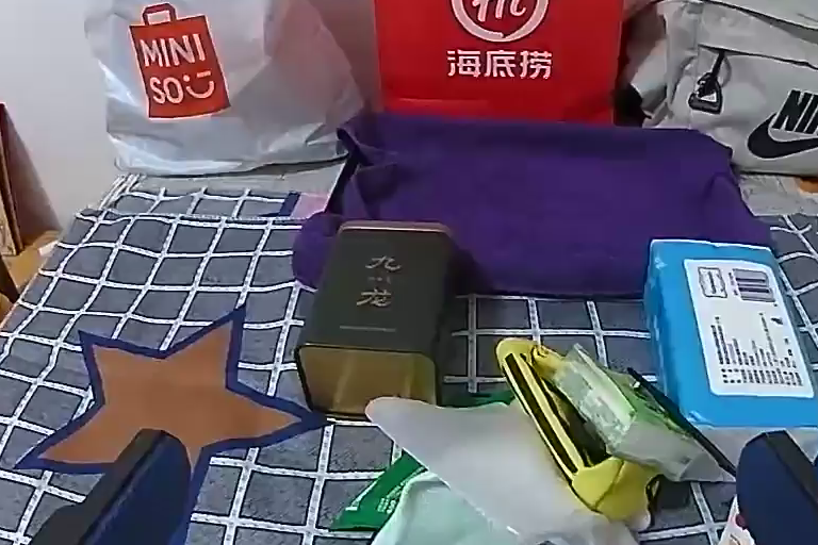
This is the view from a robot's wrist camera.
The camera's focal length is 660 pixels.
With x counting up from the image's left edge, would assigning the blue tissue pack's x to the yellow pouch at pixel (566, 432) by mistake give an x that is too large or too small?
too large
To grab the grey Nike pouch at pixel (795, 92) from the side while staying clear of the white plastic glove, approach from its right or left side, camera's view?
right
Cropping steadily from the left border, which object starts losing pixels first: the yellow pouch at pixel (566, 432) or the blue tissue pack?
the yellow pouch
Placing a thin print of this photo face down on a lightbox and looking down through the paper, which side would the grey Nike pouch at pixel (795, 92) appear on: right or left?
left
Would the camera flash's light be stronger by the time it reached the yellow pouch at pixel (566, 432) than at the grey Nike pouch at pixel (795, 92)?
yes
